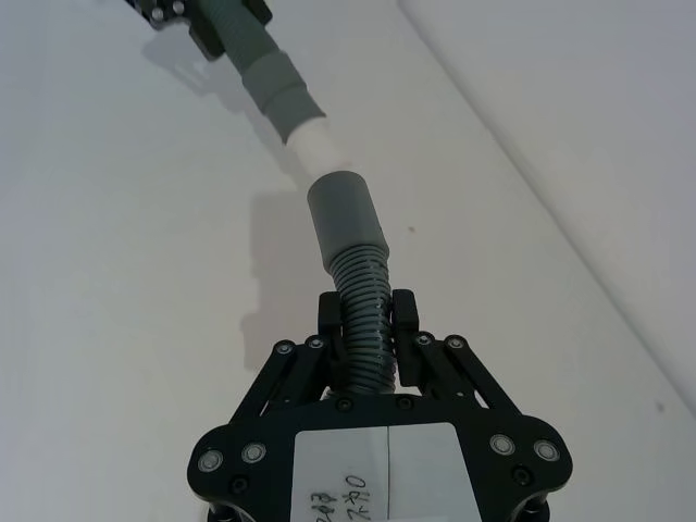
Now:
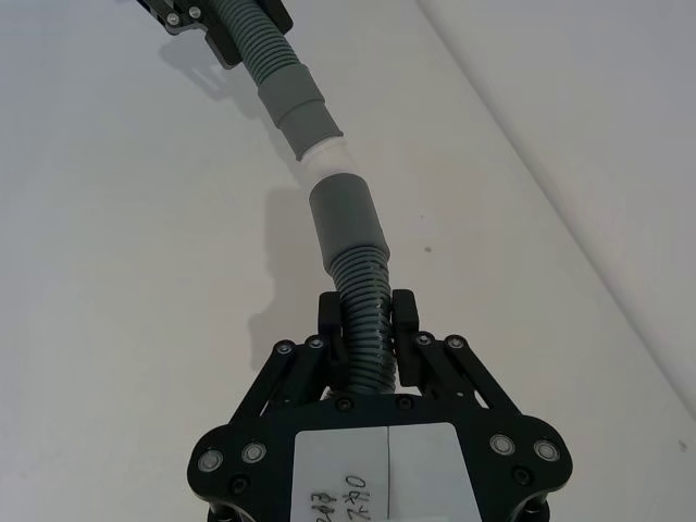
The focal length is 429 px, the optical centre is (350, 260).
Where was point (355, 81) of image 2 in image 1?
[334, 74]
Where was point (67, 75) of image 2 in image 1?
[52, 75]
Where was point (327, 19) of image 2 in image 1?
[305, 15]
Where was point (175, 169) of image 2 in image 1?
[164, 164]
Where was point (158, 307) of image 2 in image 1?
[154, 296]
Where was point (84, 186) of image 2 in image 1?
[75, 183]
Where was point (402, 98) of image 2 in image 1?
[381, 90]
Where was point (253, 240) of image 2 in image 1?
[244, 230]
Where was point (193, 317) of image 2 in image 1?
[188, 304]
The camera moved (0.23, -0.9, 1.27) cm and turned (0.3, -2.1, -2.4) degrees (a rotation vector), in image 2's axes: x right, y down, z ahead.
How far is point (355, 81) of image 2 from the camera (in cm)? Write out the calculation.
Match in image 1: (334, 74)
Lens distortion: small
With the camera's turn undone = (334, 74) rotated by (-0.3, 2.1, 2.4) degrees = (357, 77)
Shift in y = 77 - 81 = -4 px, too small to triangulate
Depth ~ 35.1 cm
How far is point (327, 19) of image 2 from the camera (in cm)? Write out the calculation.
Match in image 1: (305, 15)
Lens distortion: small
With the camera's turn undone = (305, 15) rotated by (-0.3, 2.1, 2.4) degrees = (331, 17)
Shift in x = 331 - 327 = 4 px, too small to triangulate
Depth ~ 37.0 cm
